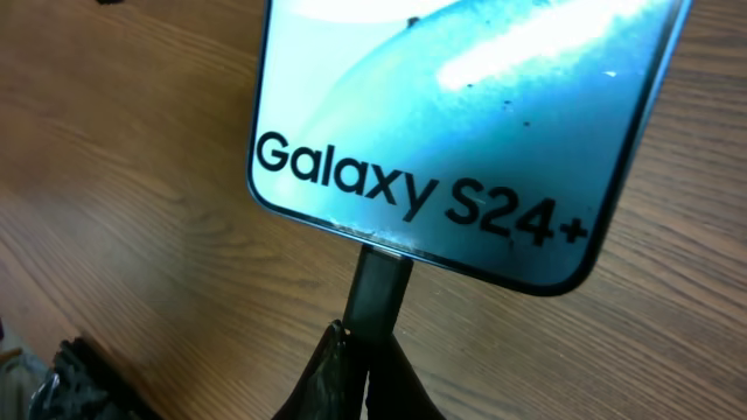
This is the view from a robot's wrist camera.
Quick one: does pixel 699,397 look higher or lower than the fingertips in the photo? lower
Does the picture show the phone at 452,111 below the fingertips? no
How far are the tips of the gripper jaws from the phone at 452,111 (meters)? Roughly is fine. 0.06 m
